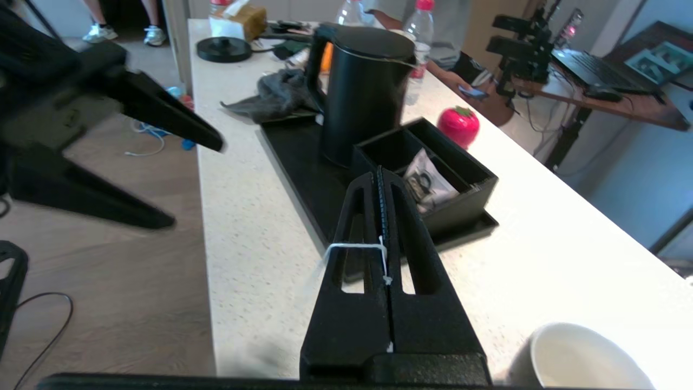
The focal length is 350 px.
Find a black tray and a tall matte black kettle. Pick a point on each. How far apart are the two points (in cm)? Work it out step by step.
Black tray: pixel (318, 179), depth ≈ 53.4 cm
Tall matte black kettle: pixel (361, 104), depth ≈ 50.2 cm
Offset across the image ≈ 12.4 cm
Depth offset = 53.4 − 50.2 = 3.2 cm
Total distance = √(offset across the image² + depth offset²) = √(12.4² + 3.2²) = 12.8 cm
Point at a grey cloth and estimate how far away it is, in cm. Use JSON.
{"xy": [282, 98], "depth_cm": 69.1}
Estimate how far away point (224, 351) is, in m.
0.331
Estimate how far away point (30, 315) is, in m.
1.208
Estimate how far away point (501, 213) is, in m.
0.527
